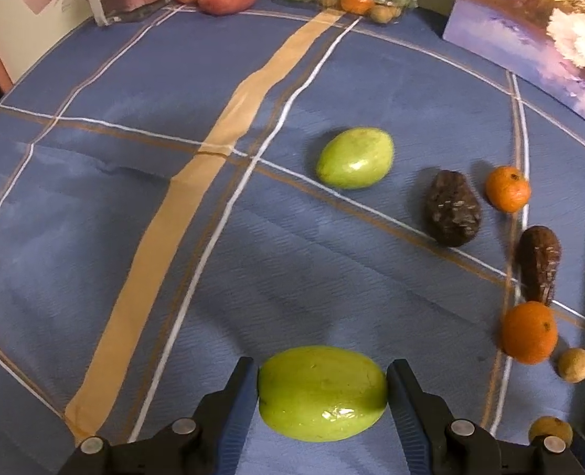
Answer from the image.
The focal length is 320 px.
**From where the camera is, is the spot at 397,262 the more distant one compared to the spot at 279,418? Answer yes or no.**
yes

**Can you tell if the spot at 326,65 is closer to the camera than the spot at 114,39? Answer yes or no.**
yes

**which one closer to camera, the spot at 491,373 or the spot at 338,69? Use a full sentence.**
Looking at the spot at 491,373 and the spot at 338,69, the camera sits closer to the spot at 491,373.

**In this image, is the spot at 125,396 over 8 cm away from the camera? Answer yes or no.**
yes

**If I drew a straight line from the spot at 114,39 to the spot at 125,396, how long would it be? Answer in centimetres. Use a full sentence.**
The straight-line distance between the spot at 114,39 and the spot at 125,396 is 41.3 cm.

